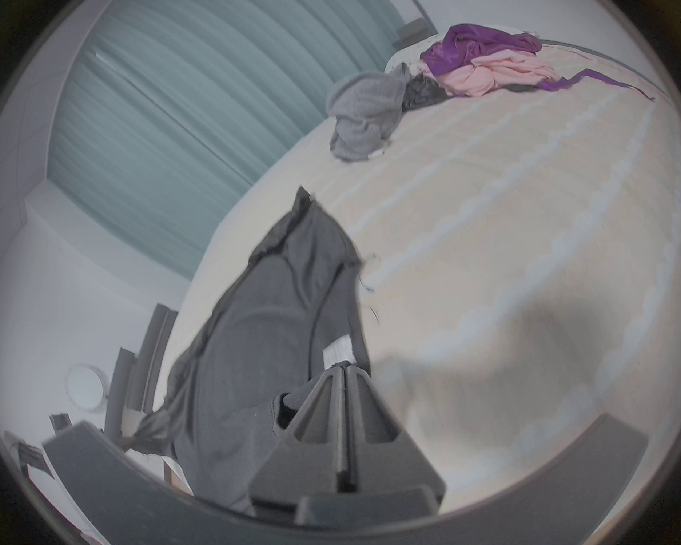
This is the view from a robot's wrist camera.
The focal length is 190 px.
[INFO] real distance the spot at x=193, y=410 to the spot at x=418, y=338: 41.1 cm.
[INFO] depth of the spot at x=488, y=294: 10.2 cm.
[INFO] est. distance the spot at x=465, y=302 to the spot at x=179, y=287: 281.9 cm.
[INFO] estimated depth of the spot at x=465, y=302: 10.9 cm.
